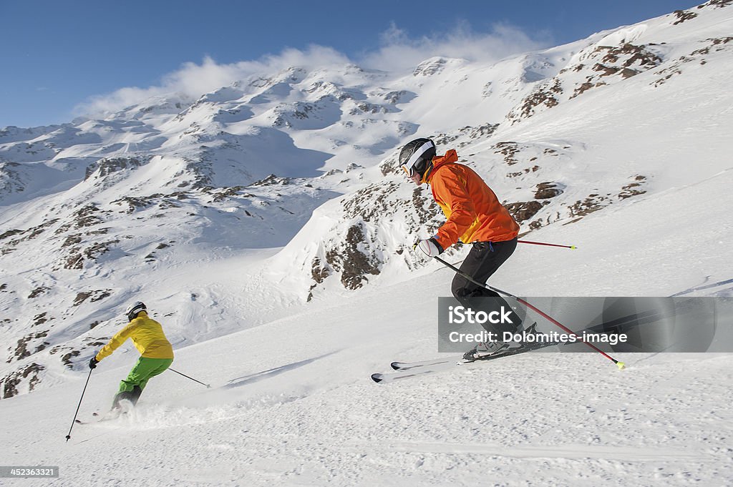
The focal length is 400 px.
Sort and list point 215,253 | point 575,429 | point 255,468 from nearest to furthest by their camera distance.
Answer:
point 575,429
point 255,468
point 215,253

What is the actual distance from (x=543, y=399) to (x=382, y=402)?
55.2 inches

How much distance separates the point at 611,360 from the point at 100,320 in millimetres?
26936

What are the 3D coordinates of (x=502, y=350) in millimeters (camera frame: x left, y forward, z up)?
(-1388, 4090, -1086)

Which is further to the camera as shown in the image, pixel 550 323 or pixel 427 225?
pixel 427 225

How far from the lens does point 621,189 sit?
14.0m

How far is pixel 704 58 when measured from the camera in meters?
24.0

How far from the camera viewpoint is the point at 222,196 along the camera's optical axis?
48125 millimetres

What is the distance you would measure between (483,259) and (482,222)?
383 millimetres

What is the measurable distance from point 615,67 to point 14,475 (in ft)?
145

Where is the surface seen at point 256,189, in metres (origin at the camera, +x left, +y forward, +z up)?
(15.11, 55.25, 7.48)

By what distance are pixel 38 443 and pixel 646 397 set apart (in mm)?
6912

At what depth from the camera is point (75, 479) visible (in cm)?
366

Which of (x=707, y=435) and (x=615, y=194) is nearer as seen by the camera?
(x=707, y=435)

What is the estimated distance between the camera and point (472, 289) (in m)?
4.27

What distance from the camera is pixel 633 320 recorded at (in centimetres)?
376

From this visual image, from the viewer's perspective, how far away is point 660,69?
26328 millimetres

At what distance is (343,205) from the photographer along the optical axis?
23.7 metres

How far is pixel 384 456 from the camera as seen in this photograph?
2.77 m

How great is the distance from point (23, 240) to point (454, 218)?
5503 centimetres

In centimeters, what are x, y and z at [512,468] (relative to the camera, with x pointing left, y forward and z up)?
(-83, 227, -127)

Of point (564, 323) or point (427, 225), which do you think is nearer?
point (564, 323)

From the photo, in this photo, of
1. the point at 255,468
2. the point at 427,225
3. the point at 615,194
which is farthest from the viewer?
the point at 427,225
